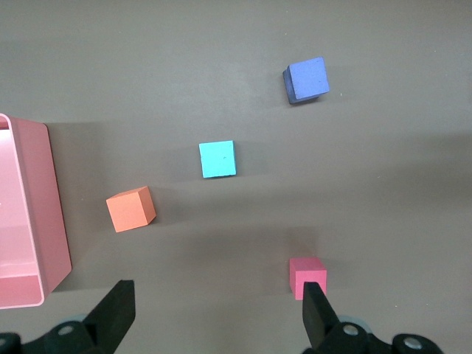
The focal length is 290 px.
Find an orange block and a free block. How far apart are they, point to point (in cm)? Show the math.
Orange block: pixel (131, 209), depth ≈ 50.3 cm
Free block: pixel (305, 269), depth ≈ 53.8 cm
Difference in the image plane ≈ 33.6 cm
Depth difference = 53.8 - 50.3 = 3.5 cm
Total distance = √(difference in the image plane² + depth difference²) = √(33.6² + 3.5²) = 33.8 cm
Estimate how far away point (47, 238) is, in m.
0.503
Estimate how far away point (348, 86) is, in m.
0.539
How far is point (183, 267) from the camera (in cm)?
58.6
